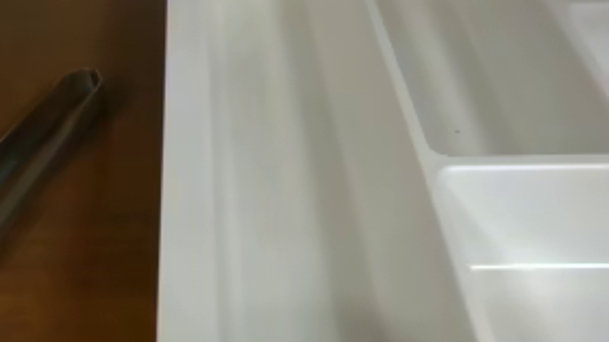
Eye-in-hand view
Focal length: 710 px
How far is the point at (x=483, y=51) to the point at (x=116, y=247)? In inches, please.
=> That's roughly 8.5 inches.
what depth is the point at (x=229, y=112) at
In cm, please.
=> Maybe 34.3 centimetres.
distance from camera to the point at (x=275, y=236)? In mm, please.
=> It's 292 millimetres away.
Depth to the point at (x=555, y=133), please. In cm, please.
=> I'd say 32.0 centimetres.
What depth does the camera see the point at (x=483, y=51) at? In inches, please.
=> Maybe 15.0 inches.
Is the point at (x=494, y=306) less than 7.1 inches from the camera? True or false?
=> false
